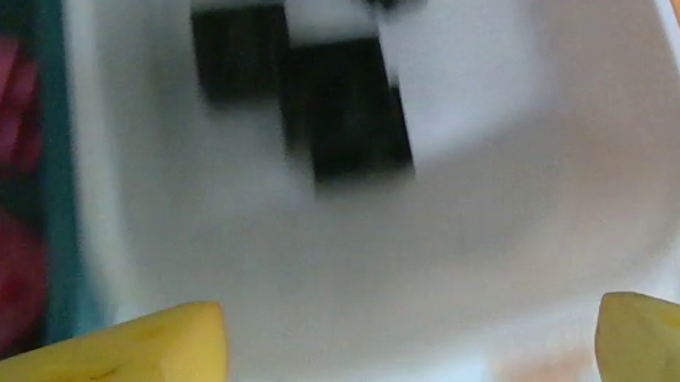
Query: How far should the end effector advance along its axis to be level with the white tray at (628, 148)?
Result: Around 8.7 cm
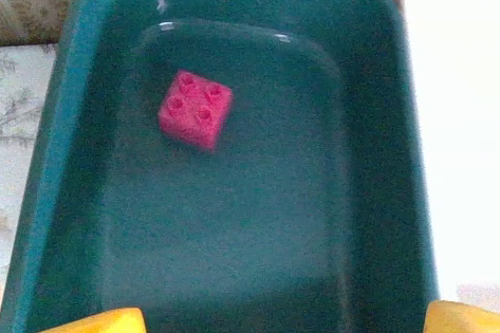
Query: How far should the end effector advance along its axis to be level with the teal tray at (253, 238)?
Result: Around 12.1 cm
